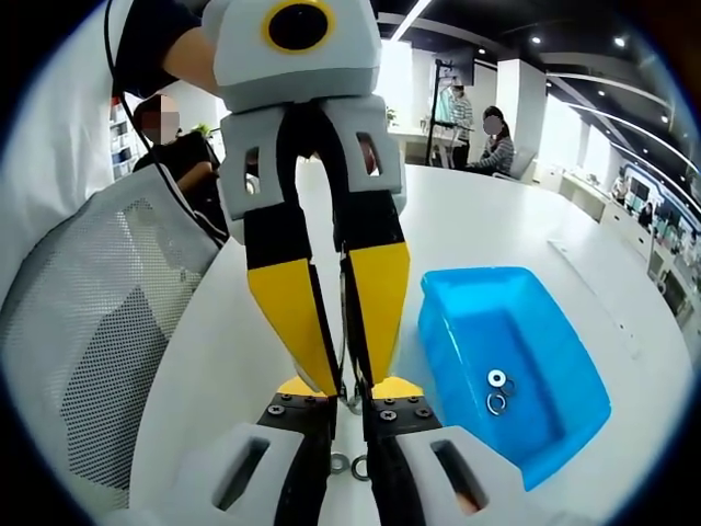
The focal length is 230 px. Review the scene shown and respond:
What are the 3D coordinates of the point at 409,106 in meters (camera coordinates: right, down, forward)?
(0.936, -2.674, 3.076)

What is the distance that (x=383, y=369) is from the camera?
71 mm

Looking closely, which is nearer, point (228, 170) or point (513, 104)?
point (228, 170)

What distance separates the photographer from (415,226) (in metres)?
0.341

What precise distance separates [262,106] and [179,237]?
0.232 metres

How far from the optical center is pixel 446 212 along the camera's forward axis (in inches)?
15.35

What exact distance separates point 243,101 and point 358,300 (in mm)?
101

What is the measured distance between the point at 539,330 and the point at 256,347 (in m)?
0.248

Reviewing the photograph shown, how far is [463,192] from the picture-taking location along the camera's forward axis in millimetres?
496

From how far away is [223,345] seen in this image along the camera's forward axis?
0.169m

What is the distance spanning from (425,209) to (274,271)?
1.222 feet

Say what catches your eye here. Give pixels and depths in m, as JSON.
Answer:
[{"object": "container", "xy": [495, 390], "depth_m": 0.135}]

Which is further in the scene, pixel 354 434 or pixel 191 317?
pixel 191 317

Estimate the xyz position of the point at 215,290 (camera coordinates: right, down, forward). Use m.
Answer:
(-0.149, 0.025, 0.220)

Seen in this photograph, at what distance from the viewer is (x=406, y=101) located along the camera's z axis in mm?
3025

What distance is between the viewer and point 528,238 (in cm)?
33.4

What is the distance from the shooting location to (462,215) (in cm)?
38.5

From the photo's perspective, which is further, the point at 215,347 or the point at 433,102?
the point at 433,102
